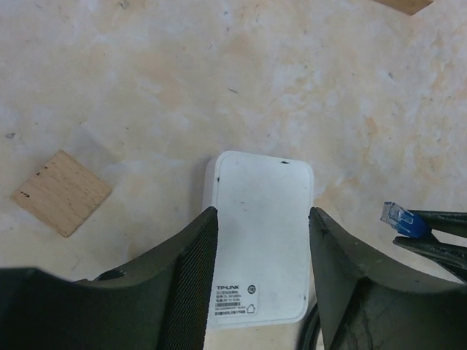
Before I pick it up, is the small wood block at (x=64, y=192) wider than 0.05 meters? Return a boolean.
False

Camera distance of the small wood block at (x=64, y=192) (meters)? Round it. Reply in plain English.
Around 0.14 meters.

